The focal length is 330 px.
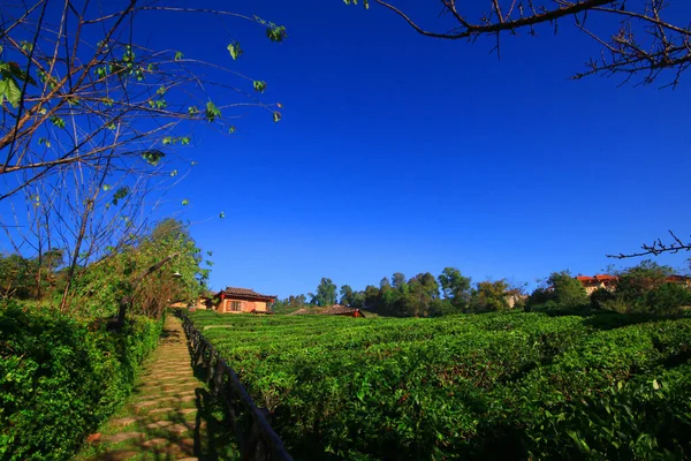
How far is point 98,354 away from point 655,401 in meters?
6.66

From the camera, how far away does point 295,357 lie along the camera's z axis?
6.95 m

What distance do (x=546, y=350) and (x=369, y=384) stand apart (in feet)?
31.7

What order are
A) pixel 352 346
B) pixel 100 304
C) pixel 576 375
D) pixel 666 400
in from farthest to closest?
pixel 352 346, pixel 100 304, pixel 576 375, pixel 666 400

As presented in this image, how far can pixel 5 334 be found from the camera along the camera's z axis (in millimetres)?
3160

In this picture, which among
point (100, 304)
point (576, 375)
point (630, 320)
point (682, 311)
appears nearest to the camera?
point (576, 375)

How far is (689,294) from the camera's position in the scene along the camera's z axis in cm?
2656

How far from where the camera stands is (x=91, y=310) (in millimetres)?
7621

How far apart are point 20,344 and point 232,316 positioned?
112 ft

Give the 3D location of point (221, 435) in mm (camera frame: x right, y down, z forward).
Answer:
(-1984, 3276, 5289)

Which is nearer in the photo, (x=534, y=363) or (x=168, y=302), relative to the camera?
(x=534, y=363)

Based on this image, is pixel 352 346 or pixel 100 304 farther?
pixel 352 346

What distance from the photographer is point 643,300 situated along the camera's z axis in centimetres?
3027

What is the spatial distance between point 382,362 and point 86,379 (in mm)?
4297

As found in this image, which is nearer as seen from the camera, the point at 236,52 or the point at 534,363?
the point at 236,52

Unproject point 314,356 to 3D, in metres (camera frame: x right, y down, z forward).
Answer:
(-0.67, 2.77, 7.24)

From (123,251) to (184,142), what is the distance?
7.01m

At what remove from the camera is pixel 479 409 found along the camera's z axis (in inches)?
141

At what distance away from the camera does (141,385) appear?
8328mm

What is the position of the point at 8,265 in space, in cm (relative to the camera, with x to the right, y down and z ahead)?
(-761, 79, 745)

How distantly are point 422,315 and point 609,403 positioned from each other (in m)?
78.5

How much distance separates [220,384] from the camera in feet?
21.5

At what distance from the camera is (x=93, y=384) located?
4.66 metres
